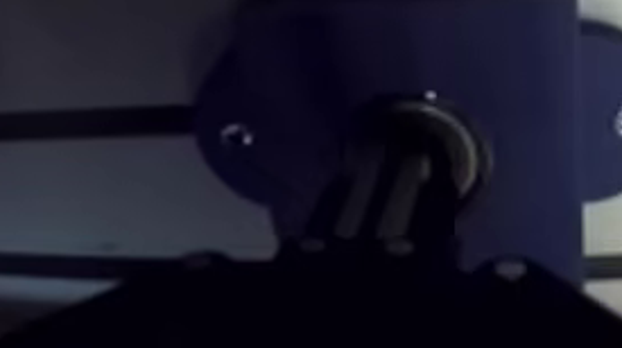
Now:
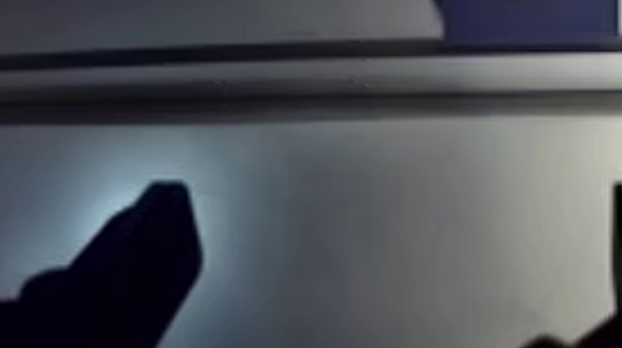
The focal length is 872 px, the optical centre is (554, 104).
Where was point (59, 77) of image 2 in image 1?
out of view
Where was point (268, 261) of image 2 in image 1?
out of view
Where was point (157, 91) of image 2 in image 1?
out of view
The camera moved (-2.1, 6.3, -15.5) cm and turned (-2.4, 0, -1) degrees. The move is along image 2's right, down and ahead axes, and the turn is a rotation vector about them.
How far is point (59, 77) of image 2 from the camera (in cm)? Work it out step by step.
In image 1: out of view, so can't triangulate
Depth by eye ~ 40.0 cm
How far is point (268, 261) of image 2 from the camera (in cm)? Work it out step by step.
In image 1: out of view, so can't triangulate
Depth by eye ~ 43.7 cm
